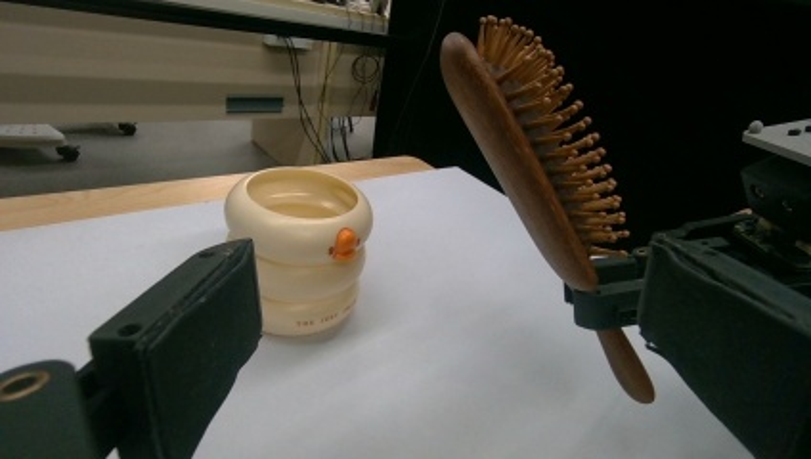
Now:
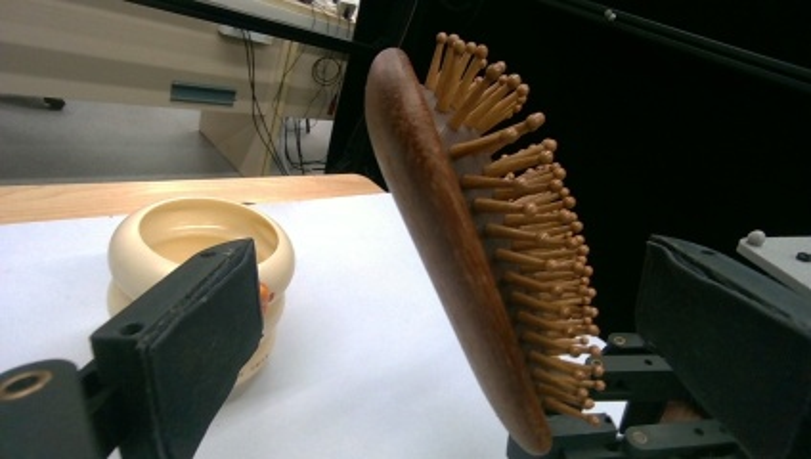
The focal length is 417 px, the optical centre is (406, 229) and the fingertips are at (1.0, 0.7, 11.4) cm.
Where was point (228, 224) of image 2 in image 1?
[313, 191]
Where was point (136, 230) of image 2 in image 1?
[246, 195]
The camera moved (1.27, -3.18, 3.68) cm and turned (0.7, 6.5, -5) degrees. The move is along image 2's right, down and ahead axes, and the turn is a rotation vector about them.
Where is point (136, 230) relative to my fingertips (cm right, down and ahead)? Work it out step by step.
In image 1: (246, 195)
Lens distortion: small
Without the rotation = (246, 195) rotated by (-0.7, -6.5, 5) degrees = (193, 182)
Parallax in x = 193 - 136 = 57 px
Pixels from centre = 193 - 406 = -213 px
Depth = (focal length × move right - pixels from centre × move ahead) / parallax = (417 × 1.27 - (-213) × 3.68) / 57 = (529.59 - (-783.84)) / 57 = 1313.43 / 57 = 23.0 cm
Right of the camera = (x - centre x) × depth / focal length = (136 - 406) × 23.0 / 417 = -14.9 cm
Down from the camera = (y - centre y) × depth / focal length = (230 - 229) × 23.0 / 417 = 0.1 cm
From the fingertips = (right, down, depth) - fingertips = (-14.9, 0.1, 23.0) - (1.0, 0.7, 11.4) = (-15.9, -0.6, 11.6) cm
Between the fingers? no
